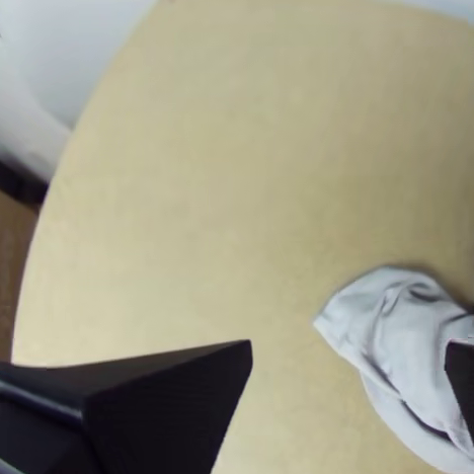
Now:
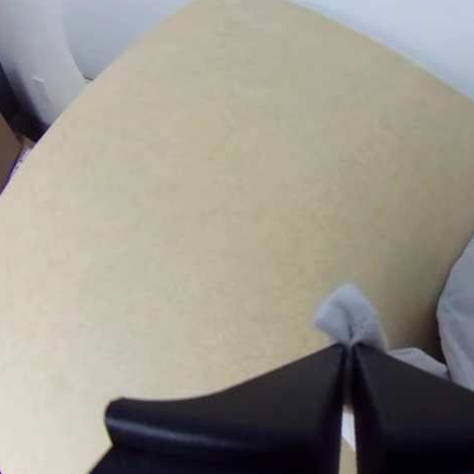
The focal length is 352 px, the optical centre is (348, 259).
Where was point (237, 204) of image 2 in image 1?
[245, 196]
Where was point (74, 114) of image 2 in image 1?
[69, 166]
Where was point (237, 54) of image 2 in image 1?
[201, 52]
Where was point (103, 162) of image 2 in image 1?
[106, 202]
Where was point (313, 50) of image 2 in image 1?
[276, 20]
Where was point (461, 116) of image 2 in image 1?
[449, 38]
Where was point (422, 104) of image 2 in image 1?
[405, 37]
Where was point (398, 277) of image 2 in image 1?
[430, 219]
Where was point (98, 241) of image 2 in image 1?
[124, 278]
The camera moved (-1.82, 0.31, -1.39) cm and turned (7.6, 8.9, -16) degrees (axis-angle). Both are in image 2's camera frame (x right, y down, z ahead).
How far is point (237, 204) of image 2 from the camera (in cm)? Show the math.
Same point in image 1: (245, 196)
Lens distortion: too large to triangulate
Depth ≈ 25.6 cm
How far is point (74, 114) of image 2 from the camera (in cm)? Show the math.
Same point in image 1: (69, 166)
Lens distortion: too large to triangulate
Depth ≈ 22.2 cm
